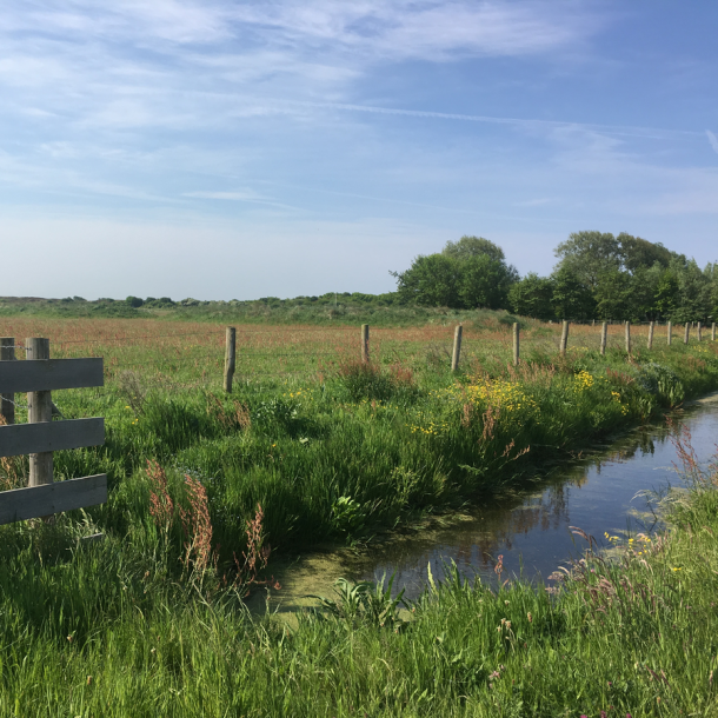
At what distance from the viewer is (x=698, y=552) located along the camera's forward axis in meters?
4.34

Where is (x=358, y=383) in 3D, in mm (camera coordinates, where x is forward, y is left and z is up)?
(10672, 10, -429)

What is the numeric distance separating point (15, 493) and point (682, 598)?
4.46m

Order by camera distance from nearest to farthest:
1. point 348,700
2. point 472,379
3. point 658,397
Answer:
point 348,700 < point 472,379 < point 658,397

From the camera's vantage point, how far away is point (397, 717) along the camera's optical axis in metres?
2.64

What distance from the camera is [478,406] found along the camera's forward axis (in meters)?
9.02

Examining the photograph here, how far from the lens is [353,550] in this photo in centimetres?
589

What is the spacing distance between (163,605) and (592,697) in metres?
2.42

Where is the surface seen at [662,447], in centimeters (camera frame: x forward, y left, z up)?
(1098, -555, -163)

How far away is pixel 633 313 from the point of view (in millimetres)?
71750

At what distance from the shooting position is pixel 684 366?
19.6 metres

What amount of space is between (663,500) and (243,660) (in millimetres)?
5497

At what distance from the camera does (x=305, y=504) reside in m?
6.08

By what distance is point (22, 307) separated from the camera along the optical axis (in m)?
60.0

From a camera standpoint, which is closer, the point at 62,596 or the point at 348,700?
the point at 348,700

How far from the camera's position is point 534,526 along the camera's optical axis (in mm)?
6777

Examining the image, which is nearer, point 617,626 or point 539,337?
point 617,626

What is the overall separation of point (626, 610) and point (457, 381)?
813 centimetres

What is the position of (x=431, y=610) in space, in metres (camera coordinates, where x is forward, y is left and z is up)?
(3.83, -0.46, -1.61)

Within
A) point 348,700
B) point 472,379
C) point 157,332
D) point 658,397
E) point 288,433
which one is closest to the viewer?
point 348,700

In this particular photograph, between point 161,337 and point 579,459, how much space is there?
18206 millimetres

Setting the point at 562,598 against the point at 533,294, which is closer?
the point at 562,598

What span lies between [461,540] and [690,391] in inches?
544
